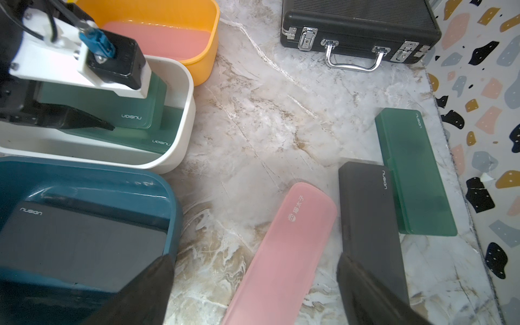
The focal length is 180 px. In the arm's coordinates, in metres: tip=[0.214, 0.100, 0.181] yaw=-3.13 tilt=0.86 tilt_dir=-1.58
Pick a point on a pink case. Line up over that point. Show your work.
Pink case: at (279, 278)
Spot straight below the gripper: (254, 251)
Error right in the picture ≈ 0.032 m
Error up in the picture ≈ -0.027 m
Picture right, in the arm's axes = (cos(yaw), sin(yaw)) = (cos(-3.13), sin(-3.13)) = (-1.000, -0.012)
Picture up, in the arm's axes = (-sin(yaw), cos(yaw)) = (0.012, -1.000)
Move = error right * picture right + error up * picture up = 0.032 * (-1.000, -0.012) + (-0.027) * (0.012, -1.000) = (-0.032, 0.027) m
New position = tip + move = (0.214, 0.100) + (-0.032, 0.027) = (0.182, 0.127) m
Distance to move = sqrt((-0.032)^2 + 0.027^2) = 0.042 m
Lined up before the move (within 0.02 m)? 0.042 >= 0.02, so no
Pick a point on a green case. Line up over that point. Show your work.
Green case: at (423, 211)
Spot straight below the gripper: (254, 251)
Error right in the picture ≈ 0.247 m
Error up in the picture ≈ 0.051 m
Picture right, in the arm's axes = (cos(yaw), sin(yaw)) = (cos(-3.13), sin(-3.13)) = (-1.000, -0.012)
Picture up, in the arm's axes = (-sin(yaw), cos(yaw)) = (0.012, -1.000)
Move = error right * picture right + error up * picture up = 0.247 * (-1.000, -0.012) + 0.051 * (0.012, -1.000) = (-0.246, -0.054) m
New position = tip + move = (0.214, 0.100) + (-0.246, -0.054) = (-0.032, 0.046) m
Distance to move = sqrt((-0.246)^2 + (-0.054)^2) = 0.252 m
Lined up before the move (within 0.02 m)? 0.252 >= 0.02, so no
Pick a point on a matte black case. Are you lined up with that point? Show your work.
Matte black case: at (365, 24)
Spot straight below the gripper: (254, 251)
Error right in the picture ≈ 0.202 m
Error up in the picture ≈ 0.360 m
Picture right, in the arm's axes = (cos(yaw), sin(yaw)) = (cos(-3.13), sin(-3.13)) = (-1.000, -0.012)
Picture up, in the arm's axes = (-sin(yaw), cos(yaw)) = (0.012, -1.000)
Move = error right * picture right + error up * picture up = 0.202 * (-1.000, -0.012) + 0.360 * (0.012, -1.000) = (-0.198, -0.362) m
New position = tip + move = (0.214, 0.100) + (-0.198, -0.362) = (0.016, -0.262) m
Distance to move = sqrt((-0.198)^2 + (-0.362)^2) = 0.413 m
Lined up (within 0.02 m)? 0.413 >= 0.02, so no
